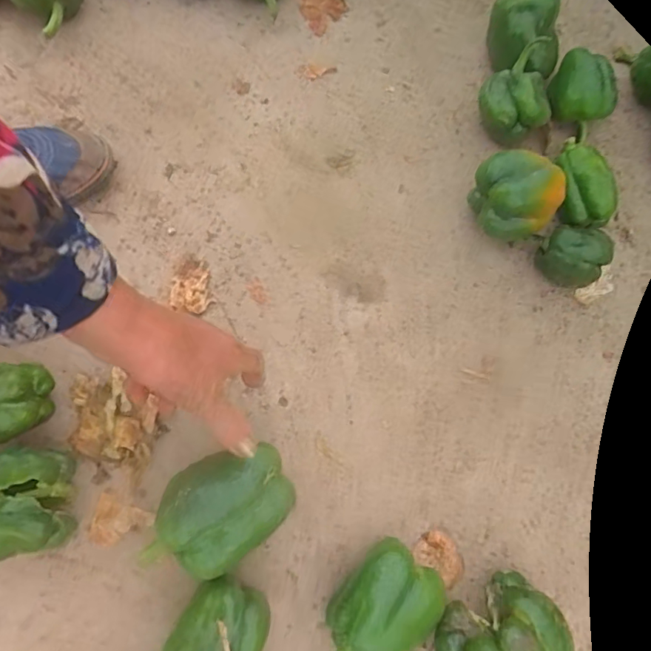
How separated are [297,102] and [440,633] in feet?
1.649

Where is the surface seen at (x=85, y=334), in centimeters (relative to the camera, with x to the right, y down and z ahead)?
(-13.2, 0.5, 27.5)

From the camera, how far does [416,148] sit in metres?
0.511

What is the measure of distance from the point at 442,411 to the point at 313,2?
1.504 ft

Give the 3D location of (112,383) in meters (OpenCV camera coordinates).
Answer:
(-0.185, 0.051, 0.434)

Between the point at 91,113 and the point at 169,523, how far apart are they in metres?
0.435

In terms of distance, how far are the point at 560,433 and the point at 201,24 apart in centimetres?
56.2

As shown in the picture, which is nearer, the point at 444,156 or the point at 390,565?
the point at 390,565

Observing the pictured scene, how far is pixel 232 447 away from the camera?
32.9 cm

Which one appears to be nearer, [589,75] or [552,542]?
[552,542]

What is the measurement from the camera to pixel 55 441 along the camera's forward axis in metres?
0.430

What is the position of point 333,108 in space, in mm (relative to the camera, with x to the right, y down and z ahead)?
(8, -231, 531)

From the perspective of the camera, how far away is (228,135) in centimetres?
52.6

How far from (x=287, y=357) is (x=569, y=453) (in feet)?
0.858

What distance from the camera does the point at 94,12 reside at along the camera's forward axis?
1.885 ft

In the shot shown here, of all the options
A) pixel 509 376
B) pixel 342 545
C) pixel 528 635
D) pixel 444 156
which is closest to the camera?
pixel 528 635

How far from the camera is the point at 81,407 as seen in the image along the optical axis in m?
0.431

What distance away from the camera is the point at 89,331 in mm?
274

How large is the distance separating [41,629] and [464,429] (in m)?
0.382

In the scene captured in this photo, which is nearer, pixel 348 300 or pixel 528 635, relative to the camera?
pixel 528 635

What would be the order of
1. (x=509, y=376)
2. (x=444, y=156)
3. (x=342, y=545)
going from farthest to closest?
(x=444, y=156)
(x=509, y=376)
(x=342, y=545)

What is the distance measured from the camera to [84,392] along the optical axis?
0.433 metres

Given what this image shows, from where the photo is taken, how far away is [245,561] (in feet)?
1.330
